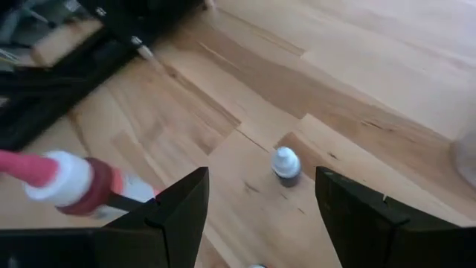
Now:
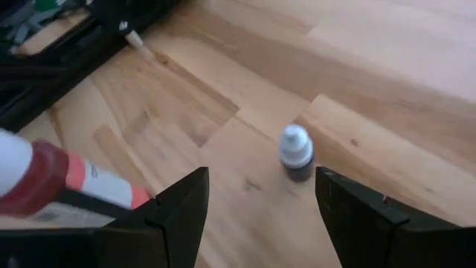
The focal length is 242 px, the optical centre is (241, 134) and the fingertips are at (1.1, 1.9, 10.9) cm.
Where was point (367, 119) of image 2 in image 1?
[345, 137]
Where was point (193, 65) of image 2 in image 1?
[199, 80]
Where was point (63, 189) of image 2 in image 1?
[111, 195]
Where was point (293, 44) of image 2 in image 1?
[289, 66]
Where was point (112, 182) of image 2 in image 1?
[142, 187]
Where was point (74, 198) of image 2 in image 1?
[117, 202]
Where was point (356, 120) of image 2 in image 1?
[336, 137]
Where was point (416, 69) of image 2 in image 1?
[388, 96]
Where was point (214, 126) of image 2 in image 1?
[219, 137]
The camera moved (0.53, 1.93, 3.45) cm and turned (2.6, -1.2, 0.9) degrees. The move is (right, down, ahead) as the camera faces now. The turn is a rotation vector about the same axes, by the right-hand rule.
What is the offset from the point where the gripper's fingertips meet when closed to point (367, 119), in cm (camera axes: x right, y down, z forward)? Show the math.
In image 1: (345, 137)
Lens distortion: small
Without the rotation = (345, 137) rotated by (-2.6, 1.2, -0.9) degrees = (351, 146)
Disparity in y = 146 − 119 = 27 px
Pixels from centre = 146 − 134 = 12 px
Depth = (focal length × move down − pixels from centre × move ahead) / disparity = (242 × 1.93 − 12 × 3.45) / 27 = (467.06 − 41.4) / 27 = 425.66 / 27 = 15.8 cm
Right of the camera = (x − centre x) × depth / focal length = (367 − 241) × 15.8 / 242 = 8.2 cm
Down from the camera = (y − centre y) × depth / focal length = (119 − 134) × 15.8 / 242 = -1.0 cm
Offset = (right, down, depth) − fingertips = (8.2, -1.0, 15.8) − (1.1, 1.9, 10.9) = (7.1, -2.9, 4.9) cm
Between the fingers? no
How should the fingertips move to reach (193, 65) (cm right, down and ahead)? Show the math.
In image 1: (199, 80)
Lens distortion: small
Without the rotation = (199, 80) rotated by (-2.6, 1.2, -0.9) degrees = (204, 92)
Disparity in y = 92 − 65 = 27 px
Pixels from centre = 92 − 134 = -42 px
Depth = (focal length × move down − pixels from centre × move ahead) / disparity = (242 × 1.93 − (-42) × 3.45) / 27 = (467.06 − (-144.9)) / 27 = 611.96 / 27 = 22.7 cm
Right of the camera = (x − centre x) × depth / focal length = (193 − 241) × 22.7 / 242 = -4.5 cm
Down from the camera = (y − centre y) × depth / focal length = (65 − 134) × 22.7 / 242 = -6.5 cm
Offset = (right, down, depth) − fingertips = (-4.5, -6.5, 22.7) − (1.1, 1.9, 10.9) = (-5.6, -8.4, 11.8) cm
Between the fingers? no
